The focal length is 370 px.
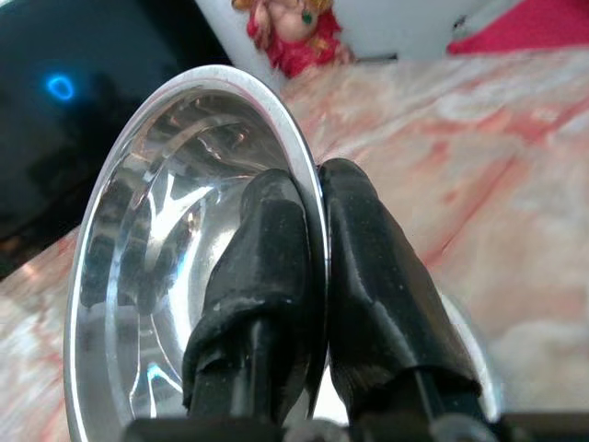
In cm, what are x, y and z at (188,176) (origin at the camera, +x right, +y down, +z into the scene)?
(-4.6, -1.8, 16.3)

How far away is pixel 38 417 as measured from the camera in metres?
0.332

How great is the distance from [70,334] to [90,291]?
0.020 metres

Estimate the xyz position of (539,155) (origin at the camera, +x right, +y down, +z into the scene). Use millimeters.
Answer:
(184, -46, 274)

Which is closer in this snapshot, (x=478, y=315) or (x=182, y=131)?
(x=182, y=131)

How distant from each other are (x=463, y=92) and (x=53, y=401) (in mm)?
515

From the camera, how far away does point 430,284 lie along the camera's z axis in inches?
2.51

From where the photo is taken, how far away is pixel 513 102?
13.57 inches

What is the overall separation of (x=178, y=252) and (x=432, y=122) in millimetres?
325

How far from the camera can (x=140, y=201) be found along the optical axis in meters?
0.172

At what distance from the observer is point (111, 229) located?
0.174m

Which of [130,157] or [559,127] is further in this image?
[559,127]

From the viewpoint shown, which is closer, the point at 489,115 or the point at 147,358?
the point at 147,358

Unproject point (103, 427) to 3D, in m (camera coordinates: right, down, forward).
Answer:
(-0.075, 0.083, 0.146)

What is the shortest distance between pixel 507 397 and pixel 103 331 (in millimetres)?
184

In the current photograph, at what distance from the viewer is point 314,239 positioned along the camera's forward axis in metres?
0.073

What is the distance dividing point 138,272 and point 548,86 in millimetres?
375

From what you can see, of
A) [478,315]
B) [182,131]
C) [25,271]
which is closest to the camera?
[182,131]

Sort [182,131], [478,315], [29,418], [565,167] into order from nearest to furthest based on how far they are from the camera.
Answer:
1. [182,131]
2. [478,315]
3. [565,167]
4. [29,418]

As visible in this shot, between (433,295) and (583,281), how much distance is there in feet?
0.586

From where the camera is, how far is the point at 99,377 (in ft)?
0.521

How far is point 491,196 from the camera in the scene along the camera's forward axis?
10.49 inches

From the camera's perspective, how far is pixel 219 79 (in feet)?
0.359
